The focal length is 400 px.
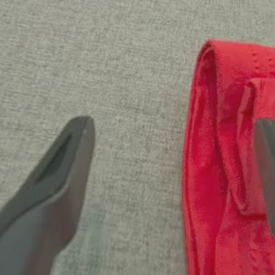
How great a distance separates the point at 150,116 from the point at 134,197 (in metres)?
0.03

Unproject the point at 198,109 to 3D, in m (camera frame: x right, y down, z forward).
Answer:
(0.023, -0.010, 0.145)

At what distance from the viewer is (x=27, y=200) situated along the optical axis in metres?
0.08

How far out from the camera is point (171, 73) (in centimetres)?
16.7

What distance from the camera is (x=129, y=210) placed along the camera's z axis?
0.13 metres

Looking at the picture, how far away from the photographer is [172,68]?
16.8 cm

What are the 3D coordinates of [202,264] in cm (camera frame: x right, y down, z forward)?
(2.0, 3.8, 12.0)

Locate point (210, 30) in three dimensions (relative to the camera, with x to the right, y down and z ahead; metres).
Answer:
(0.035, -0.052, 0.185)

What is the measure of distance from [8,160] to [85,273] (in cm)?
4.7

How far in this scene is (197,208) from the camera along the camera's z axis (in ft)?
0.42

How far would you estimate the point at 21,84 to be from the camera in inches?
6.27

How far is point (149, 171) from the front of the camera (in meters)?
0.14

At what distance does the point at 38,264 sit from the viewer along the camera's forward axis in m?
0.07

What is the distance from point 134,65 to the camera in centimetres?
16.8

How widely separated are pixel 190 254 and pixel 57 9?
0.13m

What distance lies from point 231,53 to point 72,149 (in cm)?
7.2
